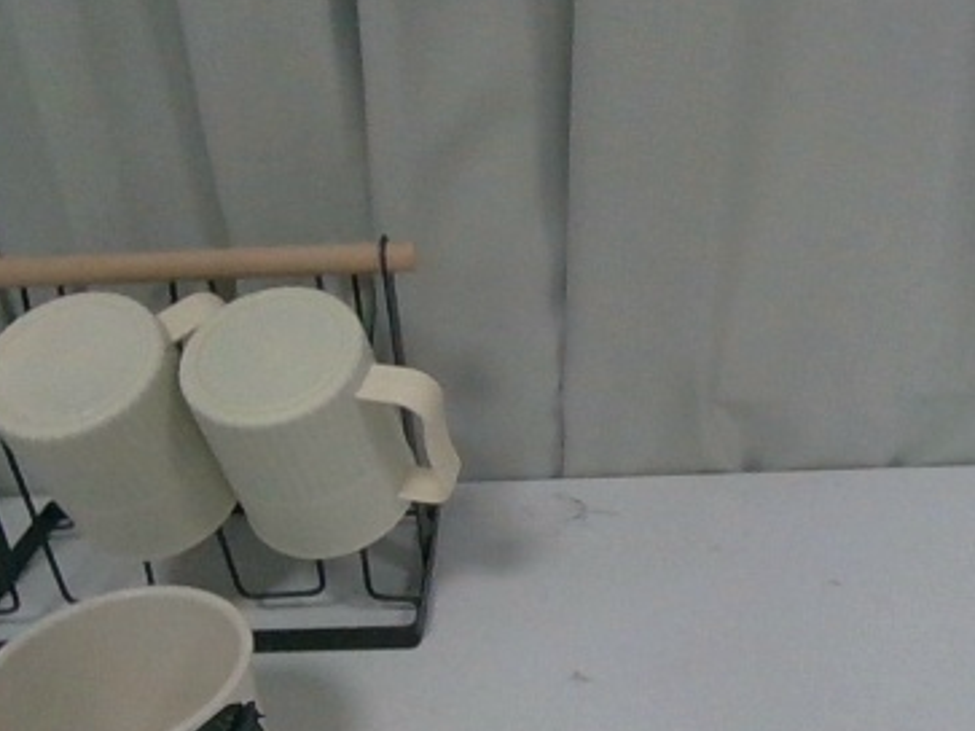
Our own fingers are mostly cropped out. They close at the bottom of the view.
Approach-axis distance from fingertips to the cup at [294, 404], please.
around 288 mm
gap between jaw tips and the small white mug at [79, 377]?
around 373 mm
State whether the cup at [294, 404] appears left or right of the gripper.
left
